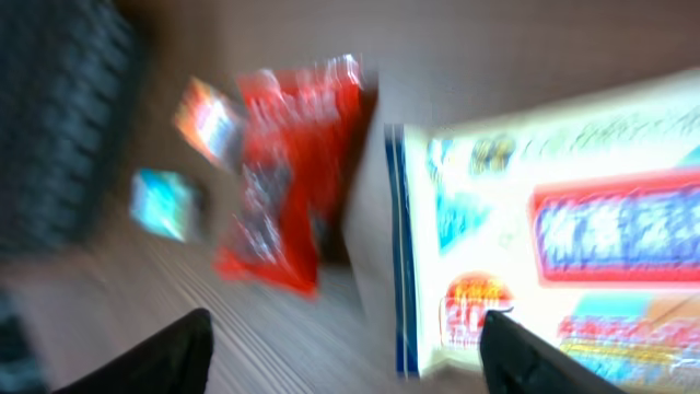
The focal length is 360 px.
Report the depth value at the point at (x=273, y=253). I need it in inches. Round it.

From the lens, the point at (x=273, y=253) is about 9 inches away.

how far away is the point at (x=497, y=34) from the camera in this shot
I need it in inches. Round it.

Relative to the camera, the point at (x=497, y=34) sits at a depth of 8 inches.

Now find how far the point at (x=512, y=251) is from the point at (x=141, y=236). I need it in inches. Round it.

The actual distance between the point at (x=141, y=236) and the point at (x=512, y=251) is close to 16 inches.

